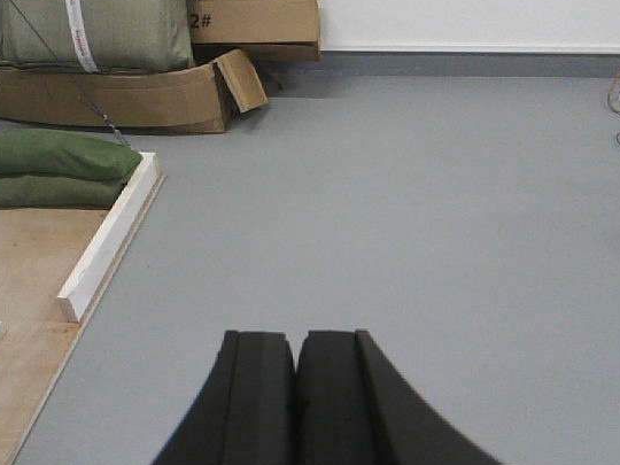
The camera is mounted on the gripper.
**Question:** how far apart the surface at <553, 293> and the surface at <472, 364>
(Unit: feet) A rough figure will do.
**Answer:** Looks like 1 foot.

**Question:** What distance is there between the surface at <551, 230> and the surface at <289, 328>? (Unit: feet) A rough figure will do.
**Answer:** I get 3 feet.

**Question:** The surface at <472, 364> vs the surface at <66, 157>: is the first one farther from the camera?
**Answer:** no

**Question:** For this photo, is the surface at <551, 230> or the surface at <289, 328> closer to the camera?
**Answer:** the surface at <289, 328>

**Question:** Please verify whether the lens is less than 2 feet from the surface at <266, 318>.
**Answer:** no

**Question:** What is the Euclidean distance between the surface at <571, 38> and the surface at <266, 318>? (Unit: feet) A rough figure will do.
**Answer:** Around 6 feet, point to point.

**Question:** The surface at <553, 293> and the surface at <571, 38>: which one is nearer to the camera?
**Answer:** That would be the surface at <553, 293>.

